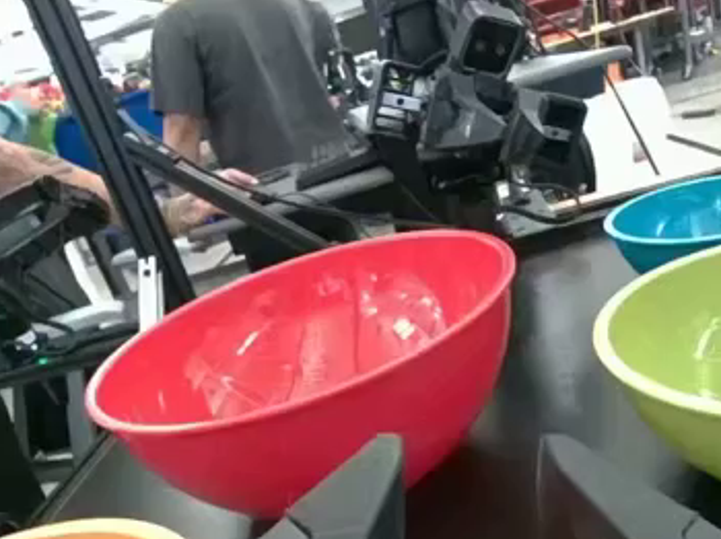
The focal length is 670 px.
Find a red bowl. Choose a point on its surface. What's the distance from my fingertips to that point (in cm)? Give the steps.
Where the fingertips would meet: at (461, 464), depth ≈ 10.9 cm
Red bowl: at (310, 369), depth ≈ 44.7 cm
Forward = object depth - fingertip depth = 44.7 - 10.9 = 33.8 cm
Right of the fingertips ≈ -6.8 cm
Down from the fingertips ≈ -0.6 cm
Straight-line distance = sqrt(forward^2 + right^2 + down^2) = sqrt(33.8^2 + (-6.8)^2 + (-0.6)^2) = 34.5 cm
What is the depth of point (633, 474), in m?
0.32
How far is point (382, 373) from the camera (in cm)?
28.4
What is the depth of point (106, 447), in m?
0.51
